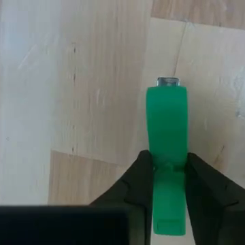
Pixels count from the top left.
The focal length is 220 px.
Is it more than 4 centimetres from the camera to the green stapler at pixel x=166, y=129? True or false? true
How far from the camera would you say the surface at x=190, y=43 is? 8.7 centimetres
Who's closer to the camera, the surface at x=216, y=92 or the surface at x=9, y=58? the surface at x=216, y=92
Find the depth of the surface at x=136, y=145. 10.2 centimetres
